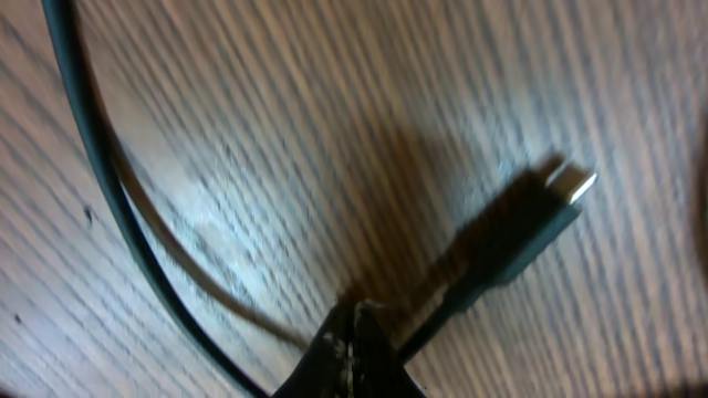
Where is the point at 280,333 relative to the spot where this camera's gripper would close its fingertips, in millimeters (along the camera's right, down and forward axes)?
(-20, 4, 5)

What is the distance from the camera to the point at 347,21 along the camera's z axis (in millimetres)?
72

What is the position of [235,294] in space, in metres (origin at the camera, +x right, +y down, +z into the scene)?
(-0.032, 0.026, 0.096)

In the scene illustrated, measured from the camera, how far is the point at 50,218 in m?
0.093

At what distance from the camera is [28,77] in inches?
3.20

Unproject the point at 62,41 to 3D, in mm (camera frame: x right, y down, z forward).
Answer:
(-63, -34, 76)

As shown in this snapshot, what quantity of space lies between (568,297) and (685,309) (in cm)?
2.9

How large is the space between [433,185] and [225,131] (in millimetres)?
49

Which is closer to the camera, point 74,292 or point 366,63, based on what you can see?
point 366,63

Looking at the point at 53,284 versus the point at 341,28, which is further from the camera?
the point at 53,284

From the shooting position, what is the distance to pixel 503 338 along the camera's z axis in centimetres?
9.6

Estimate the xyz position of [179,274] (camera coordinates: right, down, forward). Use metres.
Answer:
(-0.047, 0.020, 0.095)

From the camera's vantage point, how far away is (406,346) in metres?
0.097

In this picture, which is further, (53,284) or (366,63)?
(53,284)

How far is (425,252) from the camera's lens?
88 millimetres

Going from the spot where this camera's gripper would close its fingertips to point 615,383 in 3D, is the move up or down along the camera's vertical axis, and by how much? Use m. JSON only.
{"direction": "down", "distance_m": 0.017}

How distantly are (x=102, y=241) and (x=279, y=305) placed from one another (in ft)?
0.162

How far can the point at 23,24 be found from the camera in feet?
0.254

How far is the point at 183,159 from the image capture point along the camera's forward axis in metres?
0.085

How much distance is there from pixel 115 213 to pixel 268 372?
0.198 ft

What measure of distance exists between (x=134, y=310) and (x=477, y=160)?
0.100m

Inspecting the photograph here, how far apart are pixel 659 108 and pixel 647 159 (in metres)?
0.011

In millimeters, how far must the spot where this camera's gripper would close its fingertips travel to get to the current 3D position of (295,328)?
16

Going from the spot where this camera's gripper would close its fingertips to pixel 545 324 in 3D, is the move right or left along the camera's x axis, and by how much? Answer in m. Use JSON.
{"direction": "right", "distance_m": 0.051}

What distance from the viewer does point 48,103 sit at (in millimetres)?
83
